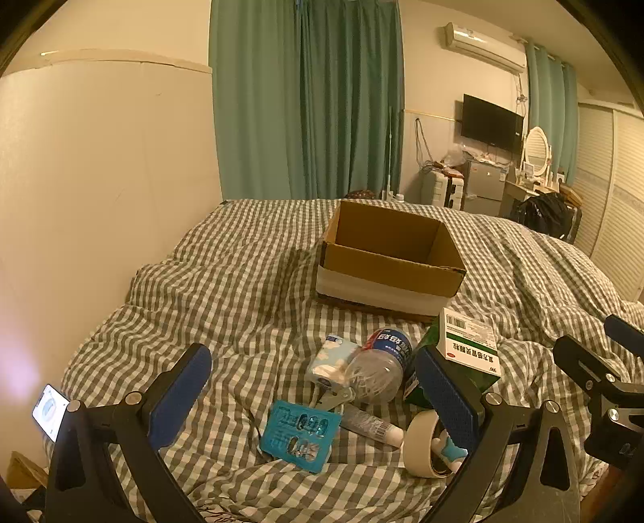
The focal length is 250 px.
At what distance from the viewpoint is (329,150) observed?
2.174 m

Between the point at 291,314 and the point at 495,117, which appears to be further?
the point at 495,117

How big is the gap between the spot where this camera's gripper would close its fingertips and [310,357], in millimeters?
220

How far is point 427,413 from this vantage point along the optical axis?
200 mm

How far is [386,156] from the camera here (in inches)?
85.04

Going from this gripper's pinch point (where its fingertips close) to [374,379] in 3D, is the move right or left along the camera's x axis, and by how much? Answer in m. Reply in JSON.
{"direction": "right", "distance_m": 0.068}

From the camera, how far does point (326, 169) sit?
2301 mm

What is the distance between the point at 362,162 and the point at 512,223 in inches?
75.00

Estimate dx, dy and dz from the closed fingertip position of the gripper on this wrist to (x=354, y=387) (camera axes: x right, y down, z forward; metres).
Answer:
(0.048, 0.089, 0.120)

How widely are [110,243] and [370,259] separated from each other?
461mm

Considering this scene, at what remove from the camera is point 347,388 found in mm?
255

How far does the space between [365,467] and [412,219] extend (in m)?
0.436

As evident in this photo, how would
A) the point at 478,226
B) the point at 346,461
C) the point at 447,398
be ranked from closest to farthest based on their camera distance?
the point at 447,398
the point at 346,461
the point at 478,226

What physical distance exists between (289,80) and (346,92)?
0.675 m

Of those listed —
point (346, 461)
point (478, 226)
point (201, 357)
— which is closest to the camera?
point (201, 357)

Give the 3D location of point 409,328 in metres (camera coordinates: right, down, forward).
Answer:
(0.150, 0.082, 0.353)

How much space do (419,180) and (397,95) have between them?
874 millimetres

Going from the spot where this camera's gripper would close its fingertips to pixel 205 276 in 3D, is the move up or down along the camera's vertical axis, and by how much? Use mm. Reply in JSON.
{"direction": "up", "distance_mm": 31}

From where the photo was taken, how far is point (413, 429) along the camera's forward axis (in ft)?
0.623

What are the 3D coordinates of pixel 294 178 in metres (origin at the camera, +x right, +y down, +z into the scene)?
(-0.144, -0.788, 1.914)

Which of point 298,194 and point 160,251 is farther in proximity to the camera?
point 298,194

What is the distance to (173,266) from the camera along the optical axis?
0.449 meters

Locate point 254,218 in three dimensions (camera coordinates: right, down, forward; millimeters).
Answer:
(-163, -159, 677)

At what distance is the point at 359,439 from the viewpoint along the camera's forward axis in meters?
0.215

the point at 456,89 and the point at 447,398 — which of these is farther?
the point at 456,89

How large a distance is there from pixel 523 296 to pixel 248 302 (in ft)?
1.826

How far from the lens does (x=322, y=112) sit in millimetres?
1974
